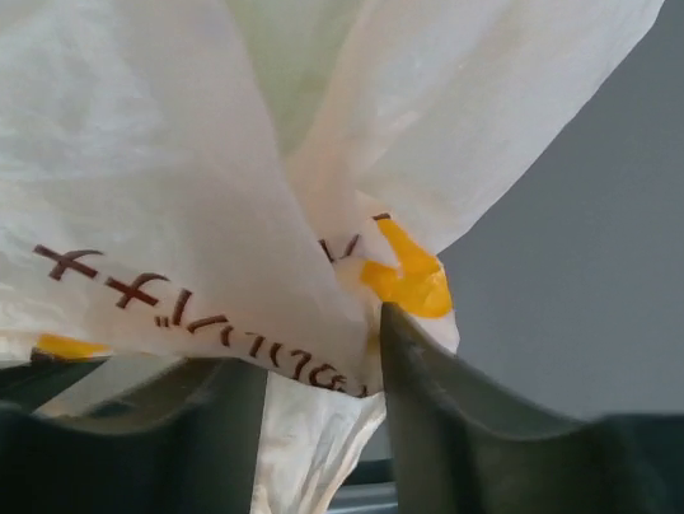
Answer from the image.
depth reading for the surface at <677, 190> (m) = 0.302
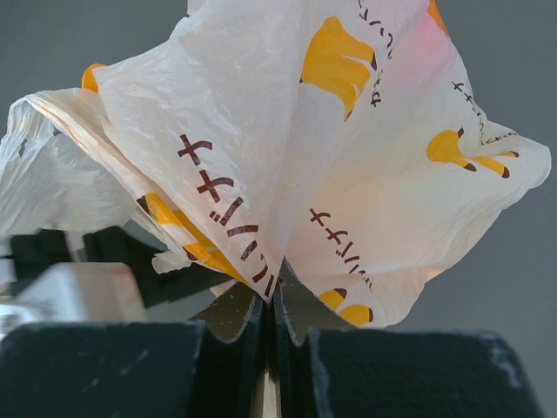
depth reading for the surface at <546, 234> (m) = 0.363
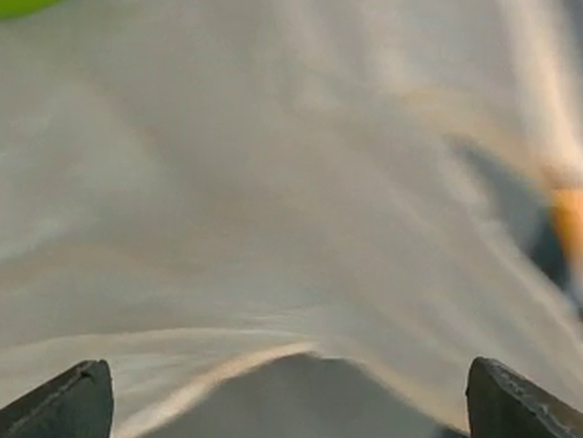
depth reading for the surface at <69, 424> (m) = 0.120
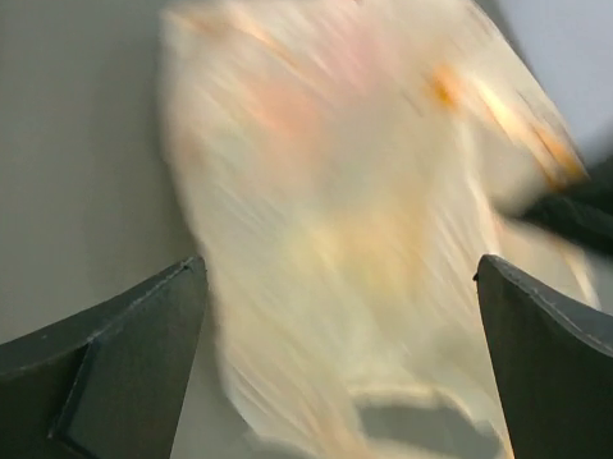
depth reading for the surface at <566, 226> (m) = 0.264
